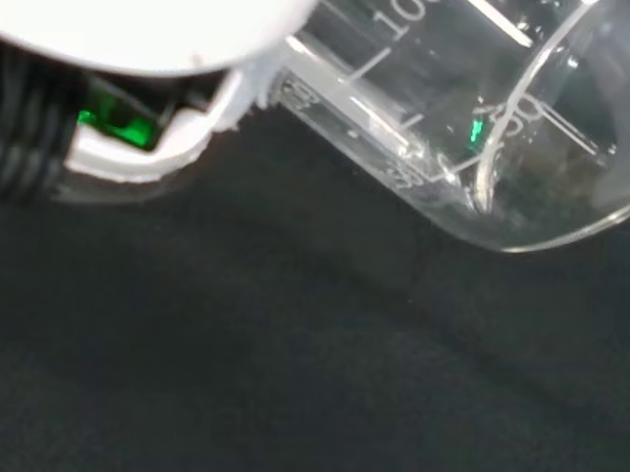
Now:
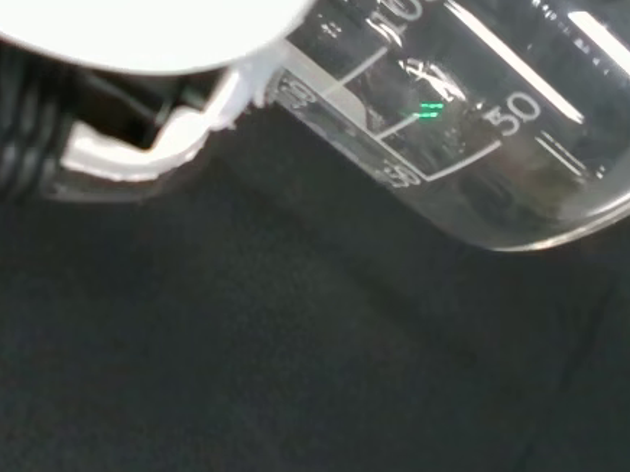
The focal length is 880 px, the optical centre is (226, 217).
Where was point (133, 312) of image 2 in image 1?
[206, 396]
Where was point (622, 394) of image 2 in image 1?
out of view
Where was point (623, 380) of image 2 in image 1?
out of view
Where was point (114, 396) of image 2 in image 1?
out of view
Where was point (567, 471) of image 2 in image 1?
out of view
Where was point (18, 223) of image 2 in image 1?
[76, 309]
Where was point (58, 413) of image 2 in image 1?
out of view
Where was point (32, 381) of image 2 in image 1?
out of view
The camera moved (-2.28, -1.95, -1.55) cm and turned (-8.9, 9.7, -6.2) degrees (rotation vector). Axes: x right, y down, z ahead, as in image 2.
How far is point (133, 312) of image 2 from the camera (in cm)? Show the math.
Same point in image 1: (206, 396)
Lens distortion: small
With the camera's turn undone = (206, 396) rotated by (8.9, -9.7, 6.2) degrees = (45, 248)
Disparity in x = 45 − 133 = -88 px
Pixels from centre = 45 − 226 = -181 px
Depth = (focal length × move right − pixels from centre × move ahead) ÷ disparity = (880 × (-2.28) − (-181) × (-1.55)) ÷ (-88) = (-2006.4 − 280.55) ÷ (-88) = -2286.95 ÷ (-88) = 26.0 cm
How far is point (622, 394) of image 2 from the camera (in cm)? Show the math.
Same point in image 1: out of view, so can't triangulate
Depth by eye ≈ 34.1 cm
